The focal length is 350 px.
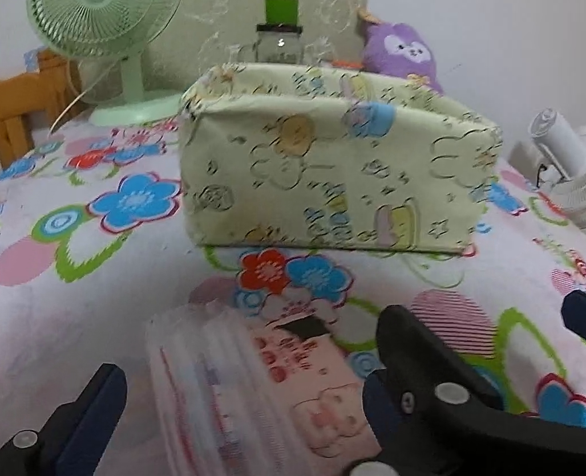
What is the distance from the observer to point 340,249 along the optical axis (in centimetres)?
23.4

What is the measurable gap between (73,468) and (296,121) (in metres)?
0.172

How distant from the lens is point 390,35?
550 mm

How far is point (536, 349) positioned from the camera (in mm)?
172

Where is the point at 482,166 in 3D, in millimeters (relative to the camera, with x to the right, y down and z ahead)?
(121, -47, 196)

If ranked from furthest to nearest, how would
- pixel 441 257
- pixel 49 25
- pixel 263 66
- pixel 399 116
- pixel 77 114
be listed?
pixel 77 114, pixel 49 25, pixel 263 66, pixel 441 257, pixel 399 116

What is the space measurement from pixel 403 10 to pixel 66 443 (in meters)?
0.780

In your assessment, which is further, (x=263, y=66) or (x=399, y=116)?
(x=263, y=66)

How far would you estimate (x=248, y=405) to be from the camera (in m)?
0.120

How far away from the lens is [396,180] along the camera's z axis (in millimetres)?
198

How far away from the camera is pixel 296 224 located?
8.43 inches

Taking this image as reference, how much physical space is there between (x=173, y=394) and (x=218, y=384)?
18 millimetres

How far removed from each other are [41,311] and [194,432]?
12.9 cm

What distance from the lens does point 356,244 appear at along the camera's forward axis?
0.743 ft

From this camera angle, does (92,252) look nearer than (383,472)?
No

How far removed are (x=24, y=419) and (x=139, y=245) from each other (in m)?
0.138

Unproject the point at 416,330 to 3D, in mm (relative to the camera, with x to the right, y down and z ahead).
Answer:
(32, 23, 84)

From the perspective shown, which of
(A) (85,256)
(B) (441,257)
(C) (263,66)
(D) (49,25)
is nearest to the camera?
(A) (85,256)

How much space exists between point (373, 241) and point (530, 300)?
0.127 meters

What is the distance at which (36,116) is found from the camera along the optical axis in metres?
0.559

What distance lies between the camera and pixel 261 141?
0.181 meters

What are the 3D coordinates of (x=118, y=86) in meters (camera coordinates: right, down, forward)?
(-0.323, -0.304, 0.574)
